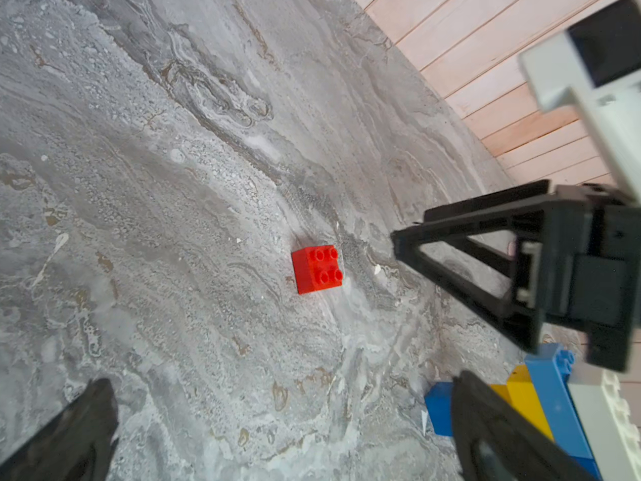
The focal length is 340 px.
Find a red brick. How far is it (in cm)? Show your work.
Position in the image: (318, 269)
Endpoints: (294, 273), (338, 263)
Size in pixels = sqrt((338 - 294)**2 + (273 - 263)**2) = 45 px
Physical size ~ 3.6 cm
Depth = focal length * physical size / size in pixels = 340 * 3.6 / 45 = 27.2 cm
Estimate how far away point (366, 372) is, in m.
0.280
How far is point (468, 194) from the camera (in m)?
0.524
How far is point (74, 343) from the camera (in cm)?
16.7
